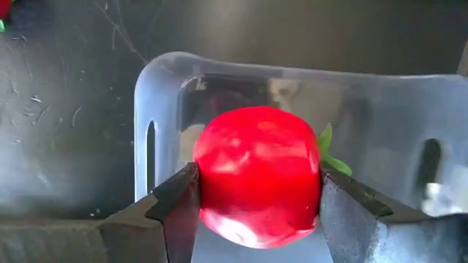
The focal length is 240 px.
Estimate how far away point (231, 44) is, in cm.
20.0
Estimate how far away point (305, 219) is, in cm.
9.3
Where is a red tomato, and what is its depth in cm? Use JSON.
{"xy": [257, 155], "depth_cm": 9.0}
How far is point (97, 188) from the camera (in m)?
0.215
